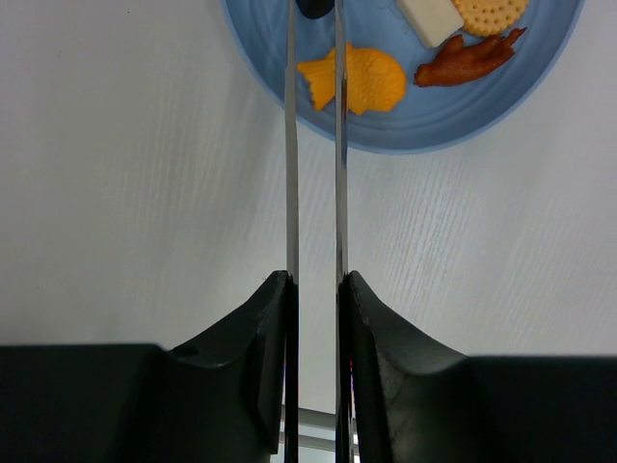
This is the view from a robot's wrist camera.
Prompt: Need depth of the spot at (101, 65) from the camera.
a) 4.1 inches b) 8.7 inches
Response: b) 8.7 inches

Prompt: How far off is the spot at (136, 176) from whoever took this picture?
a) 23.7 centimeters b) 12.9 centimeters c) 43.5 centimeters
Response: a) 23.7 centimeters

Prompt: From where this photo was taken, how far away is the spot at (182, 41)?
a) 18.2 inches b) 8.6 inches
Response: b) 8.6 inches

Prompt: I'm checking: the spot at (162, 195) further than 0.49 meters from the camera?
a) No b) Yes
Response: a) No

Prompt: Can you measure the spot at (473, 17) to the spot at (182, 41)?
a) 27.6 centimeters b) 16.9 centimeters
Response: b) 16.9 centimeters

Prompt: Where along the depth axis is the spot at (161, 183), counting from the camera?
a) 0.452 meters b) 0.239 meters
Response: b) 0.239 meters

